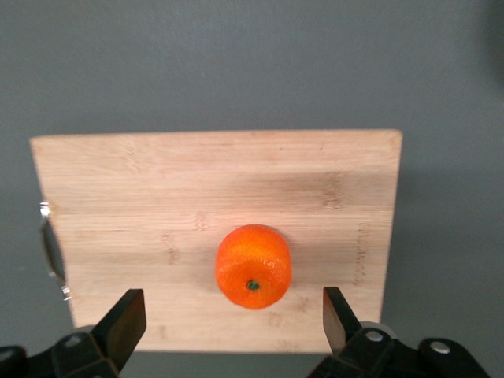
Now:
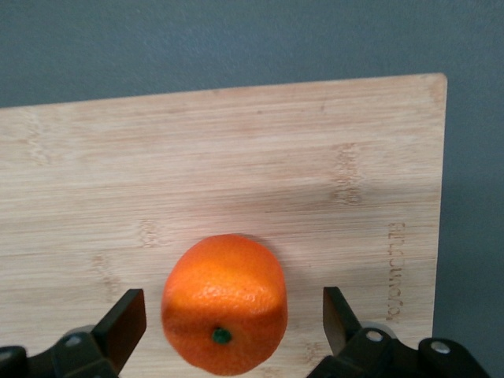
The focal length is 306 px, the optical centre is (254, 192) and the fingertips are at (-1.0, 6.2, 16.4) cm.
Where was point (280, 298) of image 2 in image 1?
[288, 266]
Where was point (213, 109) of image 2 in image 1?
[250, 145]
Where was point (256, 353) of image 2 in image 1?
[272, 296]
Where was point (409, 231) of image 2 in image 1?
[372, 229]
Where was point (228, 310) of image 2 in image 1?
[258, 270]
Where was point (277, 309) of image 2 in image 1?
[286, 272]
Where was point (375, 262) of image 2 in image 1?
[348, 247]
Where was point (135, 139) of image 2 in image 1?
[198, 161]
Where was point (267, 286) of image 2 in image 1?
[281, 258]
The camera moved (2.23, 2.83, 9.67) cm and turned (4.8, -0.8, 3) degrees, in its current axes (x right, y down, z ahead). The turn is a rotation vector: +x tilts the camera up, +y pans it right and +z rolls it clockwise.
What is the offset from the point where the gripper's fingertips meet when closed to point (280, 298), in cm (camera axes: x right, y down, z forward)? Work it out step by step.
Match in image 1: (288, 266)
Lens distortion: small
With the camera's turn undone = (288, 266) rotated by (-4.8, 0.8, -3) degrees = (298, 292)
Parallax in x = 298 - 280 = 18 px
Pixels from centre = 298 - 254 = 44 px
Depth = (focal length * move right - pixels from centre * move ahead) / parallax = (306 * 2.23 - 44 * 9.67) / 18 = (682.38 - 425.48) / 18 = 256.9 / 18 = 14.3 cm
Right of the camera = (x - centre x) * depth / focal length = (280 - 254) * 14.3 / 306 = 1.2 cm
Down from the camera = (y - centre y) * depth / focal length = (298 - 192) * 14.3 / 306 = 5.0 cm
From the fingertips = (right, down, depth) - fingertips = (1.2, 5.0, 14.3) - (-1.0, 6.2, 16.4) = (2.2, -1.2, -2.1) cm
Between the fingers? maybe
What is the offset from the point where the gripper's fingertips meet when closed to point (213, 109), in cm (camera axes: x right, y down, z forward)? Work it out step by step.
Match in image 1: (250, 145)
Lens distortion: small
With the camera's turn undone = (250, 145) rotated by (-4.8, 0.8, -3) degrees = (253, 171)
Parallax in y = 171 - 109 = 62 px
Pixels from centre = 171 - 192 = -21 px
Depth = (focal length * move down - pixels from centre * move ahead) / parallax = (306 * 2.83 - (-21) * 9.67) / 62 = (865.98 - (-203.07)) / 62 = 1069.05 / 62 = 17.2 cm
Right of the camera = (x - centre x) * depth / focal length = (213 - 254) * 17.2 / 306 = -2.3 cm
Down from the camera = (y - centre y) * depth / focal length = (109 - 192) * 17.2 / 306 = -4.7 cm
From the fingertips = (right, down, depth) - fingertips = (-2.3, -4.7, 17.2) - (-1.0, 6.2, 16.4) = (-1.3, -10.9, 0.8) cm
Between the fingers? no
